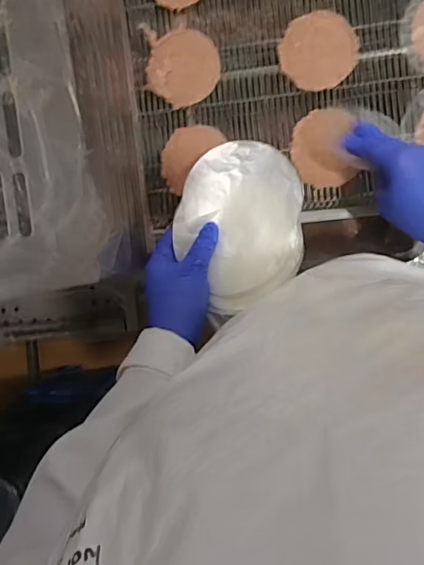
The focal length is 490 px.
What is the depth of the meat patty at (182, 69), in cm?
58.6
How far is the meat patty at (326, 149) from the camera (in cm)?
56.8
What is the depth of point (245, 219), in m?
0.48
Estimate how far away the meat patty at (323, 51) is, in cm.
56.5
